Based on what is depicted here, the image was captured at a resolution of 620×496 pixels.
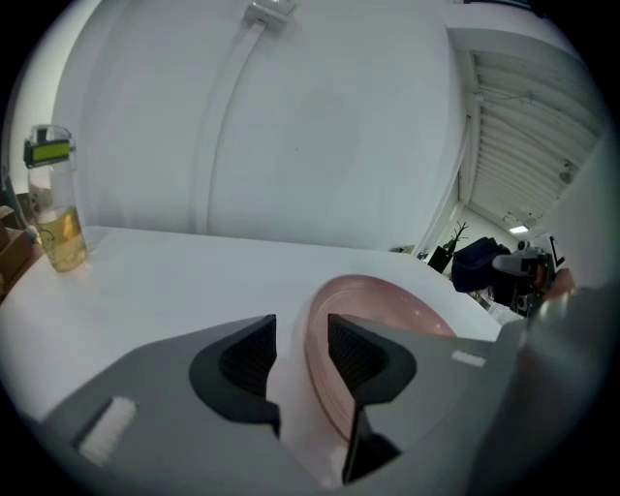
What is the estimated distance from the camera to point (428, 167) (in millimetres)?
660

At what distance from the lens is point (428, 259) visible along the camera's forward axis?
2352 millimetres

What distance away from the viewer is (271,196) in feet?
1.109

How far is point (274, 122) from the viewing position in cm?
25.0

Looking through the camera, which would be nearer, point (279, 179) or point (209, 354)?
point (209, 354)

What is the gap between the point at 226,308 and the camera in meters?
0.151

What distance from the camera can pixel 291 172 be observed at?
33.2 cm

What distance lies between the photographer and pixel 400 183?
0.580 m

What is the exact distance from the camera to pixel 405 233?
2.959 ft

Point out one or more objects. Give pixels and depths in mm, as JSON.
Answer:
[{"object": "plate", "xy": [388, 295], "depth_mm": 179}]

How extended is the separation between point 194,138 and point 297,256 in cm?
31.1

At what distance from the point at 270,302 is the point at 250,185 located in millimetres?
250

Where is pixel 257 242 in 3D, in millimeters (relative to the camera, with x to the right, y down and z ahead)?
(-107, -5, 301)

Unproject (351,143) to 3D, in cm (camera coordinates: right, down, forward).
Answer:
(12.6, -29.1, 36.3)

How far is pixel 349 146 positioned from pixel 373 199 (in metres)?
0.240

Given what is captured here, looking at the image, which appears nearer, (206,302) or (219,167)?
(206,302)

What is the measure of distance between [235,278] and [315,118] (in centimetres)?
37.9

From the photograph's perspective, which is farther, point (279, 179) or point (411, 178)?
point (411, 178)
